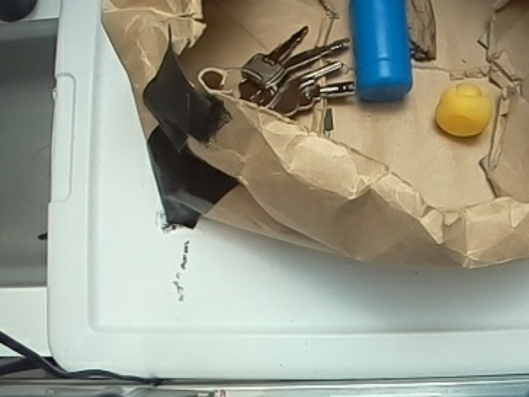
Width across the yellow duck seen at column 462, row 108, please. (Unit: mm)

Just about 34 mm.

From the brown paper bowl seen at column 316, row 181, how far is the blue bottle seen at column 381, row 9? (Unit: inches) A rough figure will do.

Straight line: 6 in.

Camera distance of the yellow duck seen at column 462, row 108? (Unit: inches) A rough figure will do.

Estimated at 11 in.

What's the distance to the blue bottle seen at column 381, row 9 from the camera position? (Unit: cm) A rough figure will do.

That's 27 cm.

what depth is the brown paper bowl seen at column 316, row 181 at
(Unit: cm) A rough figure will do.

Depth: 18 cm.

